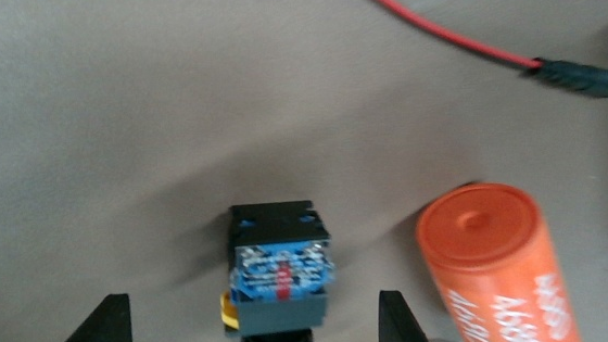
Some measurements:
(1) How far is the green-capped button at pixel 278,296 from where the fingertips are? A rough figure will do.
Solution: 0.02 m
